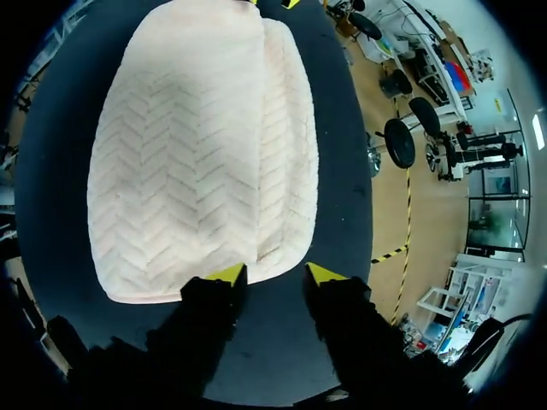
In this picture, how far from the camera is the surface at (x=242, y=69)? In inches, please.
The surface at (x=242, y=69) sits about 6.6 in away.
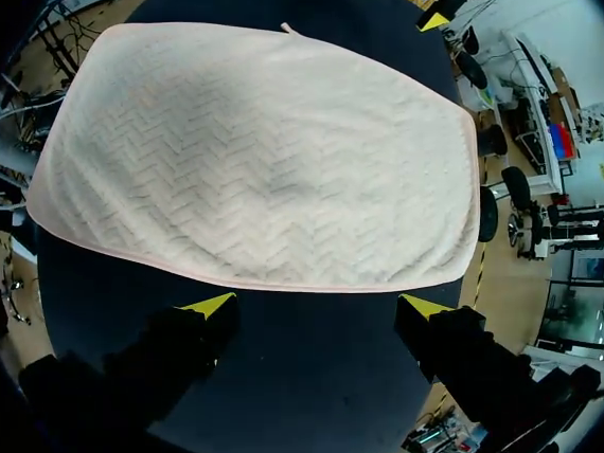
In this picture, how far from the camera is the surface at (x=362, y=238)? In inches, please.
The surface at (x=362, y=238) sits about 9.9 in away.
